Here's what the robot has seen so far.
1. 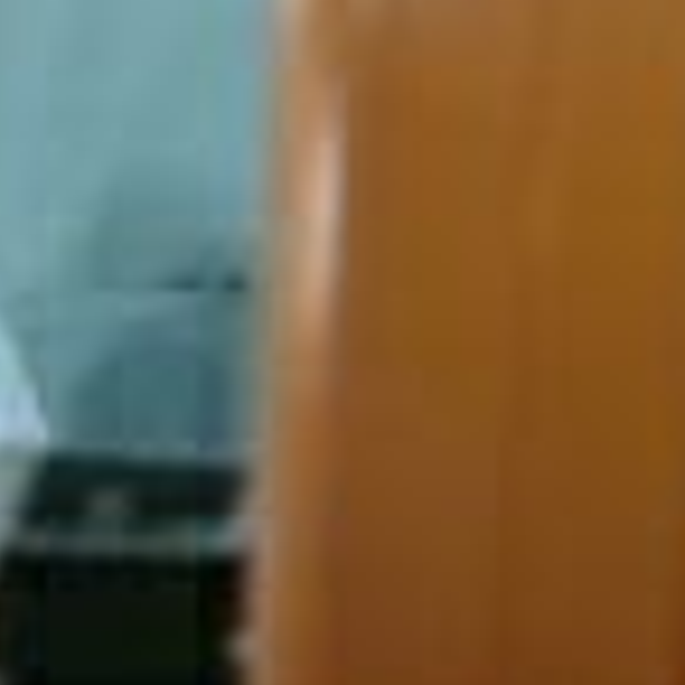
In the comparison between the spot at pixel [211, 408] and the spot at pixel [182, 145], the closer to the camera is the spot at pixel [211, 408].
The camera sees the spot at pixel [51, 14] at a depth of 0.439 metres.
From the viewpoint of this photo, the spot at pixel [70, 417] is 0.320 metres away.
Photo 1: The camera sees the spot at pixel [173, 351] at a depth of 0.313 metres.
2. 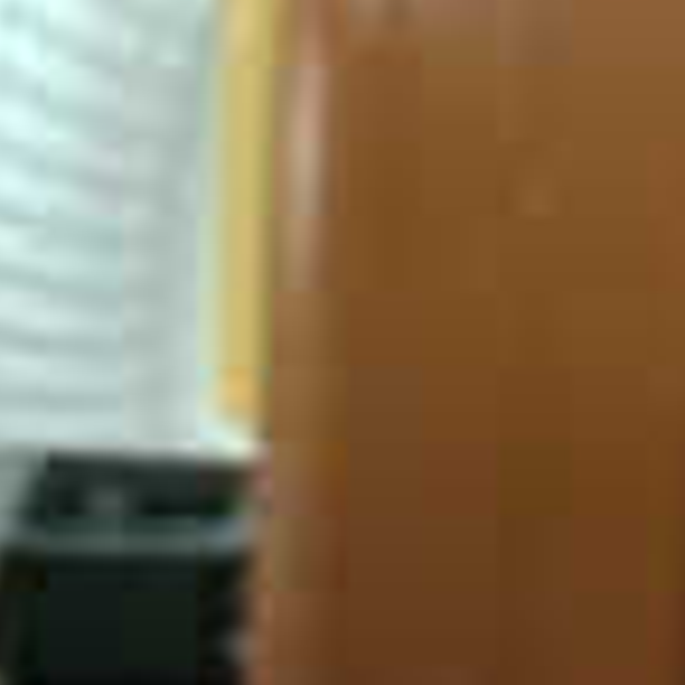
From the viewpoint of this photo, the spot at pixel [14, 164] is 0.191 metres away.
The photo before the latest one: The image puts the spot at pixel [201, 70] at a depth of 0.355 metres.
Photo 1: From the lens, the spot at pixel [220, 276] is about 0.349 metres away.
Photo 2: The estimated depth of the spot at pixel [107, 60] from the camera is 0.181 metres.
